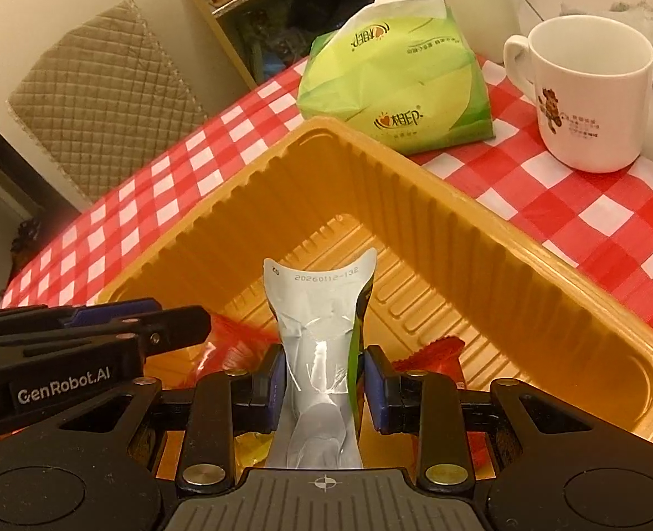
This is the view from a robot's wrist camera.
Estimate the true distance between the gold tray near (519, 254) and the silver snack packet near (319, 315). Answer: 8.6 cm
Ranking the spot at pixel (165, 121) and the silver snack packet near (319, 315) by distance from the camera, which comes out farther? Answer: the spot at pixel (165, 121)
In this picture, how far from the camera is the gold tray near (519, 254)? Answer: 15.8 cm
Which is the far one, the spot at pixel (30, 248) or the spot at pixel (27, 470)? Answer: the spot at pixel (30, 248)
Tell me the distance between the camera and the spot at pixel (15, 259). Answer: 225.8 cm
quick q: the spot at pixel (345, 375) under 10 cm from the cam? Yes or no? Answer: no
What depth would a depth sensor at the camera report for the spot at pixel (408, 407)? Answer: 9.4 cm
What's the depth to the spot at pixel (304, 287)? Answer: 15.4 cm
